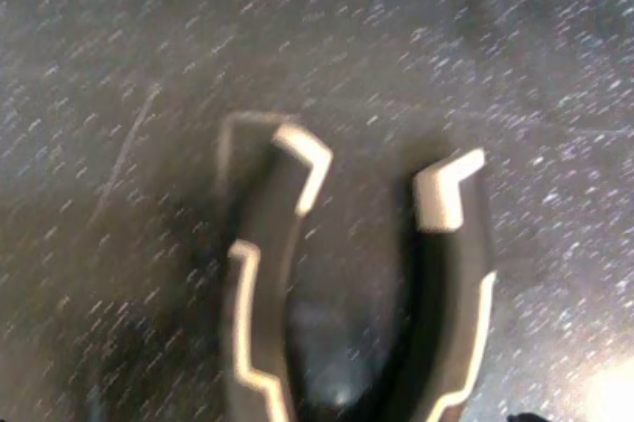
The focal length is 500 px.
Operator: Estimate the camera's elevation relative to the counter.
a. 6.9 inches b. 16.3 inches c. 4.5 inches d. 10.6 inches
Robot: c. 4.5 inches
